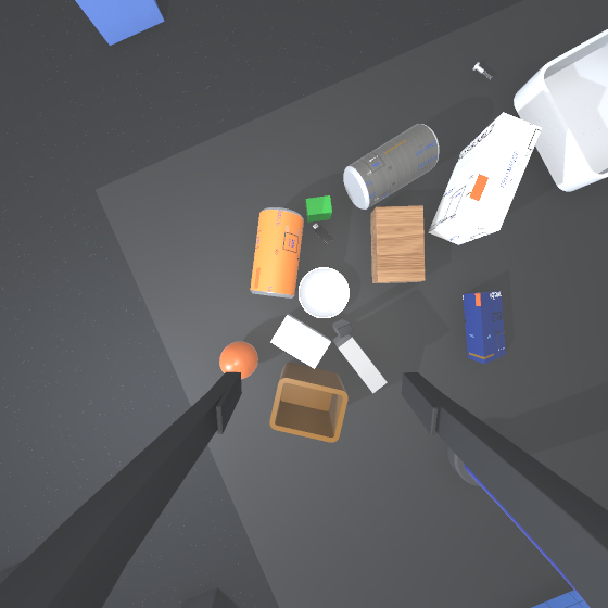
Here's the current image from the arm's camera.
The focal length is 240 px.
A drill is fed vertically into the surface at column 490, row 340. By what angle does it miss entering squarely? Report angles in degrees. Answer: approx. 31 deg
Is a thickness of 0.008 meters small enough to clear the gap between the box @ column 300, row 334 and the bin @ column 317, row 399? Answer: nope
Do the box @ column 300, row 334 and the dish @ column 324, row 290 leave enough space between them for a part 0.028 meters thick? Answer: nope
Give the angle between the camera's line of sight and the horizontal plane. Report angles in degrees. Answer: approx. 89 deg
